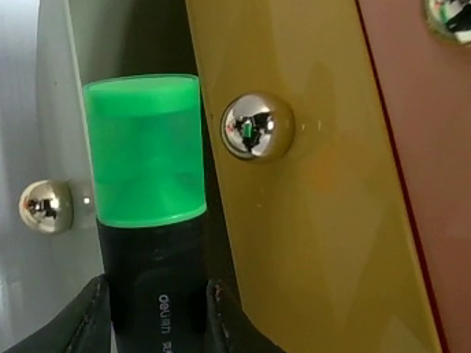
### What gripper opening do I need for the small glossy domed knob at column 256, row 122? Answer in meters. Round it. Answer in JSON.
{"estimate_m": 0.02}

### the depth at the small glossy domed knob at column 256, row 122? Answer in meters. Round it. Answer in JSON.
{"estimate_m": 0.16}

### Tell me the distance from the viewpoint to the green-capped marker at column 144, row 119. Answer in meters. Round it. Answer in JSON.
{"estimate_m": 0.12}

